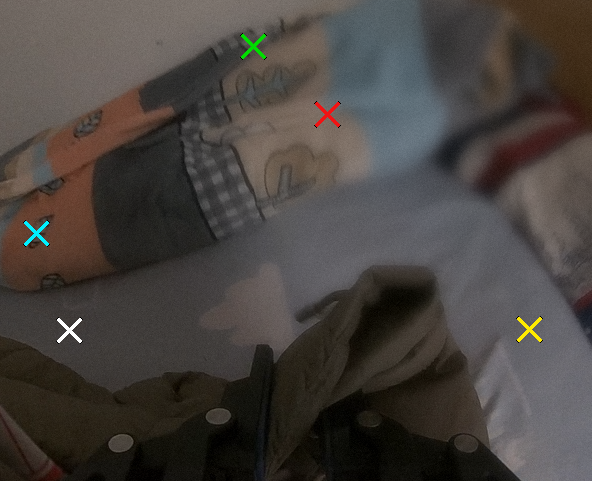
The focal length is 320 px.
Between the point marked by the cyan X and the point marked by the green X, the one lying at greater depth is the point marked by the green X.
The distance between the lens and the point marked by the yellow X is 24.0 centimetres.
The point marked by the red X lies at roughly 32.6 centimetres from the camera.
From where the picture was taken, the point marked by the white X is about 27.0 centimetres away.
